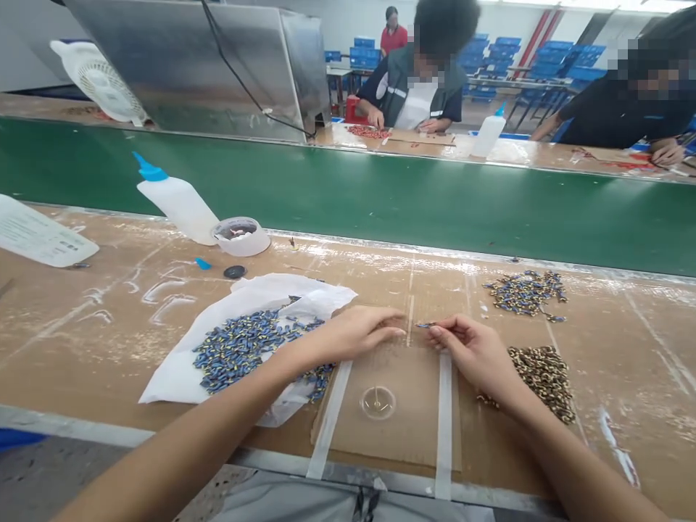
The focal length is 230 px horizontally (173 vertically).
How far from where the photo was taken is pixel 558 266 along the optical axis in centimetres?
41.7

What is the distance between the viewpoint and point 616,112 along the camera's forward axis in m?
0.845

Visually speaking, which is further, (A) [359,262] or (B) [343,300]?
(A) [359,262]

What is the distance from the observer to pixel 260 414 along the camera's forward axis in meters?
0.242

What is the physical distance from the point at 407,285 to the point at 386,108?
49.19 inches

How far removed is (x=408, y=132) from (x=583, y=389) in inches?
48.17

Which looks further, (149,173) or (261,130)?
(261,130)

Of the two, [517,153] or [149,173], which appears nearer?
[149,173]

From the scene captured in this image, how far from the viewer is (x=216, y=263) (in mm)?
463

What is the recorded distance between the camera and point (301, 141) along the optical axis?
91.1 cm

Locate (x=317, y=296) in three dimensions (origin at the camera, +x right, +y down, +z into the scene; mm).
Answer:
(-45, 72, 367)

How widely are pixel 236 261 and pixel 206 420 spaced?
12.59 inches

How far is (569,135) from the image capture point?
1.108m

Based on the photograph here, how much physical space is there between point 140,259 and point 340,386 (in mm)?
466

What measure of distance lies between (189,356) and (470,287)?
1.441ft

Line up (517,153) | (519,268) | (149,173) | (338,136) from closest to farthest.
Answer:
(149,173)
(519,268)
(517,153)
(338,136)

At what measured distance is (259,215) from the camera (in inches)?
49.47

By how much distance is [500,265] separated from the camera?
1.390 feet

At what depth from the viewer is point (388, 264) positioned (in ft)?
1.439

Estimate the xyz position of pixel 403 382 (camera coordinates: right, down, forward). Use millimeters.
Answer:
(74, 212, 295)

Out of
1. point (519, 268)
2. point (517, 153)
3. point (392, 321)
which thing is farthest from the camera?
point (517, 153)

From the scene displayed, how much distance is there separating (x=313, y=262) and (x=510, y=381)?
366mm

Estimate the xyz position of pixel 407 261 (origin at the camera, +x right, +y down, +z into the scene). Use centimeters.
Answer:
(12.0, 0.0, 44.3)
